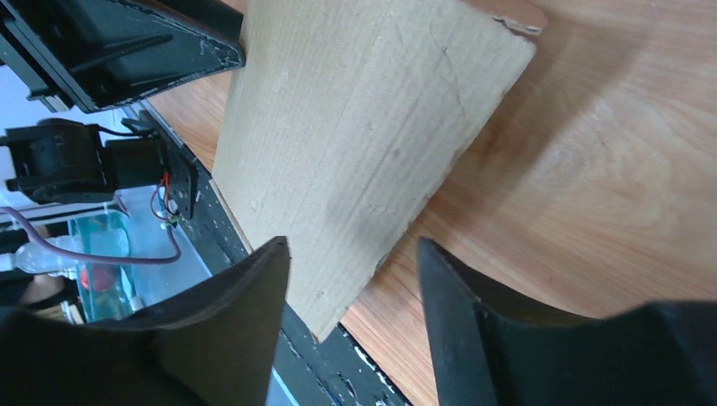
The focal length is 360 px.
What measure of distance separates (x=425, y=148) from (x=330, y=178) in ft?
0.163

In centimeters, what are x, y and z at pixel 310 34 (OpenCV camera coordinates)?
(-1.8, -6.9, 15.1)

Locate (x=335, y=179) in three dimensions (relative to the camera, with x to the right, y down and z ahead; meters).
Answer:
(-0.009, -0.009, 0.159)

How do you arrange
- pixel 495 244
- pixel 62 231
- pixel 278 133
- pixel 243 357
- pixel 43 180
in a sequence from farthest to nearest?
pixel 62 231 → pixel 43 180 → pixel 278 133 → pixel 495 244 → pixel 243 357

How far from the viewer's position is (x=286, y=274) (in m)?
0.139

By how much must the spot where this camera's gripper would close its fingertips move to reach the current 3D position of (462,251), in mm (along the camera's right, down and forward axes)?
(58, 6, 26)

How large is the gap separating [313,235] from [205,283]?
0.087m

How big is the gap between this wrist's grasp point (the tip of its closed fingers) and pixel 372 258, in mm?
18

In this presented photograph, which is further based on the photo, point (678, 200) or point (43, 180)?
point (43, 180)

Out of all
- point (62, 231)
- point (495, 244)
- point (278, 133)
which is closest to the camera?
point (495, 244)

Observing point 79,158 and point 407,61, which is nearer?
point 407,61

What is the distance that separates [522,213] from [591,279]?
0.035 metres

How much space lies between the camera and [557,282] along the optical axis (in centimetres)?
14.4

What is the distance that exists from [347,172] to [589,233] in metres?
0.095

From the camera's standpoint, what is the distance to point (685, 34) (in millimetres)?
105

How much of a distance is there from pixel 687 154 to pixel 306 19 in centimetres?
14.5

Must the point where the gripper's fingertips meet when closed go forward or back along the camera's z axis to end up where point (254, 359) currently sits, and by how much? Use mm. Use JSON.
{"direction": "back", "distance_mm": 53}

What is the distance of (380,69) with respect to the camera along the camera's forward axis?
13.0 centimetres

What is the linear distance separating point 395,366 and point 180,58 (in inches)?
8.53

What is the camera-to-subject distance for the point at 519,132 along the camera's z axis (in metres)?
0.145

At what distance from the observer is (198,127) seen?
0.394 meters

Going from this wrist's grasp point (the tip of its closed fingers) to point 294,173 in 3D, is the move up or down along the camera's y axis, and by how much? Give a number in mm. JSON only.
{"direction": "up", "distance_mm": 31}

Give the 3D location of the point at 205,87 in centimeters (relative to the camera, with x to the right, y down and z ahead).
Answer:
(-15.0, -11.4, 36.2)

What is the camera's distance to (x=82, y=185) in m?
0.389

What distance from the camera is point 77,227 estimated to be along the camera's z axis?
2.351ft

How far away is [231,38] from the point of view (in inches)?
8.03

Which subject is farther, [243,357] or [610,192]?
[610,192]
